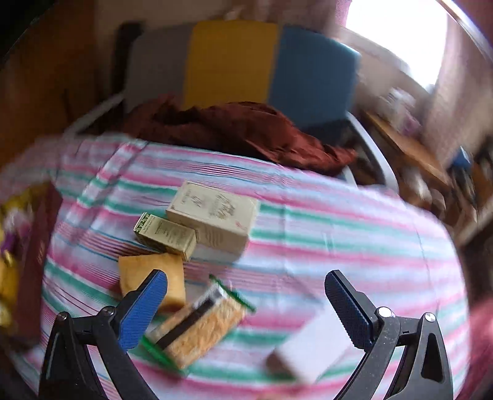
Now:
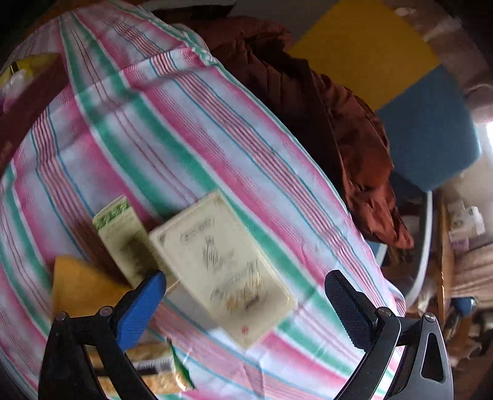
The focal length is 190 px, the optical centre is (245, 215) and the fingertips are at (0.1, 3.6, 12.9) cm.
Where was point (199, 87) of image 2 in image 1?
[148, 159]
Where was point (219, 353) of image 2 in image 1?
[254, 275]
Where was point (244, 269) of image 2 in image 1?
[216, 198]
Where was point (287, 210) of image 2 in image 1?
[234, 182]
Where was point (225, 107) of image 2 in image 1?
[169, 160]
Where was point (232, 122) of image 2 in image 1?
[177, 164]
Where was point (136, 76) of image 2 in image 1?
[108, 173]
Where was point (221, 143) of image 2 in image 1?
[178, 176]
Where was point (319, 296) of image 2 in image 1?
[290, 210]
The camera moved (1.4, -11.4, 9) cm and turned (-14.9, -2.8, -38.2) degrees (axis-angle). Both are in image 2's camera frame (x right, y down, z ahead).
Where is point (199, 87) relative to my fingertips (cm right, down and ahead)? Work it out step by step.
Match in image 1: (148, 159)
Lens distortion: noticeable, but triangulation still works here
Corrected for the turn = (148, 159) rotated by (14.9, 2.8, 38.2) degrees = (224, 49)
Shift in y = 49 − 87 = -38 px
Pixels from centre = 49 − 215 = -166 px
Depth = (focal length × move down − pixels from centre × move ahead) ÷ shift = (190 × (-11.4) − (-166) × 9) ÷ (-38) = (-2166 − (-1494)) ÷ (-38) = -672 ÷ (-38) = 17.7 cm
Right of the camera ≈ -5.3 cm
Down from the camera ≈ -14.7 cm
Offset = (right, down, depth) − fingertips = (-5.3, -14.7, 17.7) − (0.1, 3.6, 12.9) = (-5.4, -18.3, 4.8) cm
Would the fingertips close on that exact spot? no
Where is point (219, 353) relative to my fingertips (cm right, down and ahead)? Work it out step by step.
Match in image 1: (254, 275)
Lens distortion: too large to triangulate
Depth by eye ≈ 13.6 cm
Right of the camera ≈ -2.4 cm
Down from the camera ≈ 12.4 cm
Offset = (right, down, depth) − fingertips = (-2.4, 12.4, 13.6) − (0.1, 3.6, 12.9) = (-2.5, 8.8, 0.7) cm
Would the fingertips close on that exact spot? no
